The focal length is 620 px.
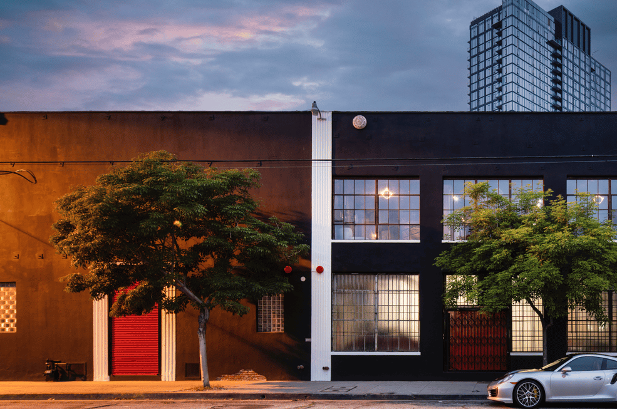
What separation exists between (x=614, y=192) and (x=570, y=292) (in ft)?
17.4

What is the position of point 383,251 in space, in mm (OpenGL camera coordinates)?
(2376, -1480, -19679)

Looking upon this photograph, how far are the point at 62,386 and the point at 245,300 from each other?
5.82 m

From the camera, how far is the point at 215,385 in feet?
58.6

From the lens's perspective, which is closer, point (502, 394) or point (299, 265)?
point (502, 394)

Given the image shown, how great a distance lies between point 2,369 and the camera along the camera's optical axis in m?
20.0

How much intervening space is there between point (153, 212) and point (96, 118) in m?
6.28

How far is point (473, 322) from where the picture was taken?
19.3m

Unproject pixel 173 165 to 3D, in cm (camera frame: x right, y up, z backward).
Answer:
(-380, 109, -1742)

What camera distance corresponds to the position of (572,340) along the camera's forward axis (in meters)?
19.2

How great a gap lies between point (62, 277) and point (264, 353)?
6387 millimetres

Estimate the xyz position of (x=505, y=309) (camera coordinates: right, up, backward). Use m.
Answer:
(6.04, -3.20, -19.11)

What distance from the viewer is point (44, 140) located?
20478 millimetres

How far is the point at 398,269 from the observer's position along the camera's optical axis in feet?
64.3

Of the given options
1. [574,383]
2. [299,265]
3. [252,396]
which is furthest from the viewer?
[299,265]

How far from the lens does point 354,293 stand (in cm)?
1977

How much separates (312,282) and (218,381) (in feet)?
13.5

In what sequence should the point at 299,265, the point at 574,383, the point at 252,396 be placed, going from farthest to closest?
the point at 299,265
the point at 252,396
the point at 574,383

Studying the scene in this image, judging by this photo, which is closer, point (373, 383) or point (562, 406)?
point (562, 406)

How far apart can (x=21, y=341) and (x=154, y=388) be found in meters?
5.36

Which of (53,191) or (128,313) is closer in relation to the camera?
(128,313)

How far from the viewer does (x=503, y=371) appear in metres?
19.1

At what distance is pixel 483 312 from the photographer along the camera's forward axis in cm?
1671
